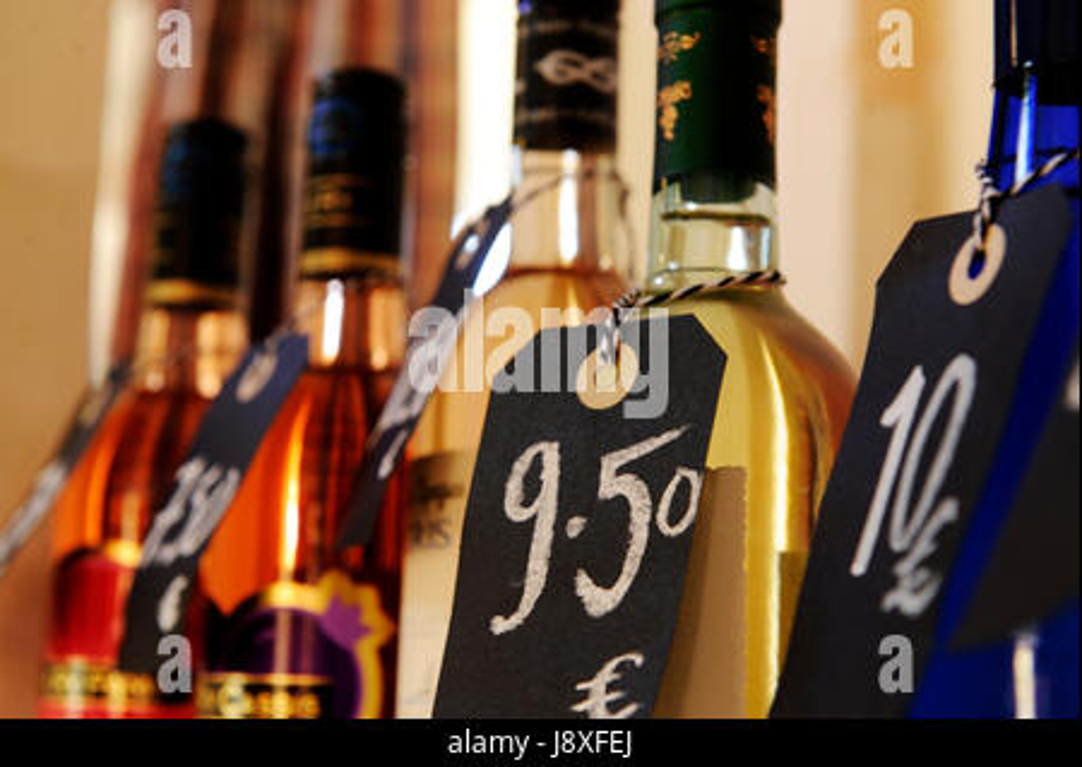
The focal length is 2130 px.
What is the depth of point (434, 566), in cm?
58.3
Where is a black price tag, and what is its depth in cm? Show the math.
Pixel: (580, 525)
Opposite edges: (522, 712), (643, 323)
Size in pixels = sqrt((643 - 522)^2 + (712 - 323)^2) = 407 px
Actual size: about 8.9 cm
Depth = focal length * actual size / size in pixels = 2130 * 8.9 / 407 = 46.6 cm
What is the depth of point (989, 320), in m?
0.417
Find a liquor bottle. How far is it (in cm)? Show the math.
Pixel: (318, 443)
Opposite edges: (284, 717), (371, 73)
Size in pixels = sqrt((371 - 284)^2 + (717 - 73)^2) = 650 px
Actual size: about 20.6 cm
Depth = focal length * actual size / size in pixels = 2130 * 20.6 / 650 = 67.5 cm
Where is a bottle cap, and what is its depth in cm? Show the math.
Pixel: (354, 174)
Opposite edges: (347, 272), (364, 68)
Size in pixels = sqrt((364 - 347)^2 + (272 - 68)^2) = 205 px
Actual size: about 6.5 cm
Depth = focal length * actual size / size in pixels = 2130 * 6.5 / 205 = 67.5 cm
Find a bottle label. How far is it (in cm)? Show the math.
Pixel: (429, 573)
Opposite edges: (412, 717), (443, 453)
Size in pixels = sqrt((443 - 412)^2 + (717 - 453)^2) = 266 px
Actual size: about 7.3 cm
Depth = focal length * actual size / size in pixels = 2130 * 7.3 / 266 = 58.5 cm
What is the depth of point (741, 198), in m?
0.535
